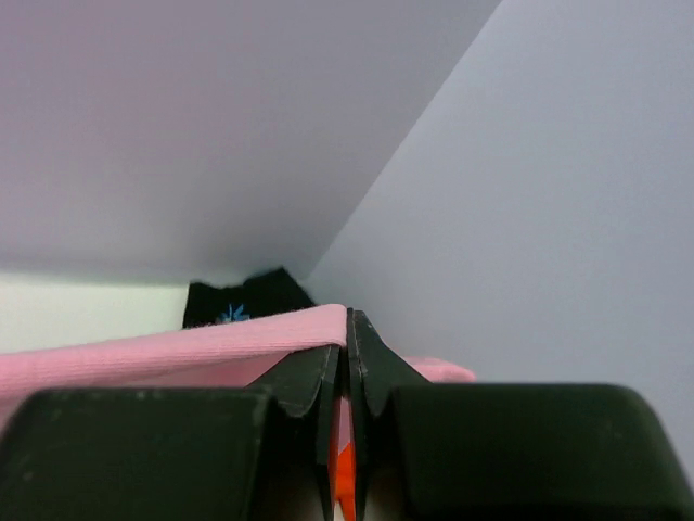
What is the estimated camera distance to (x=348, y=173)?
0.649 m

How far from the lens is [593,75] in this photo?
411 mm

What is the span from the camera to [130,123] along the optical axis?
0.475m

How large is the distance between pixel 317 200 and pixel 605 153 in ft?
1.315

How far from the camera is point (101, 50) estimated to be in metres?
0.406

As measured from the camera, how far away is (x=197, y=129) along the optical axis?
0.508m

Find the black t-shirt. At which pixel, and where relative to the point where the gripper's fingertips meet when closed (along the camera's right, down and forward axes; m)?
(247,296), offset (-0.145, 0.037, 0.500)

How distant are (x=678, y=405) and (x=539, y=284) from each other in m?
0.153

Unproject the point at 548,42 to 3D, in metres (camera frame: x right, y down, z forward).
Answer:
(0.220, -0.231, 0.453)

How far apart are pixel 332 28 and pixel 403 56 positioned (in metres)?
0.103

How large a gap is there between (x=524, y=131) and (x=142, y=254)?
55.2cm

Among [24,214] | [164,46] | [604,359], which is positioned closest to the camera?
[604,359]

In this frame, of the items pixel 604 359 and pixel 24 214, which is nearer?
pixel 604 359

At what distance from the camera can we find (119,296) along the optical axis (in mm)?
637

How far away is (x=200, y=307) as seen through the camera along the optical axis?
65.2 cm

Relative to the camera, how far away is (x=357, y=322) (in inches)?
4.93

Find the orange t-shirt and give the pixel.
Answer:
(343,484)

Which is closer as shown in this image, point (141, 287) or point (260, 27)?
point (260, 27)

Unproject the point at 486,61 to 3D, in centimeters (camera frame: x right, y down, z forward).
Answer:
(17.5, -24.1, 51.9)
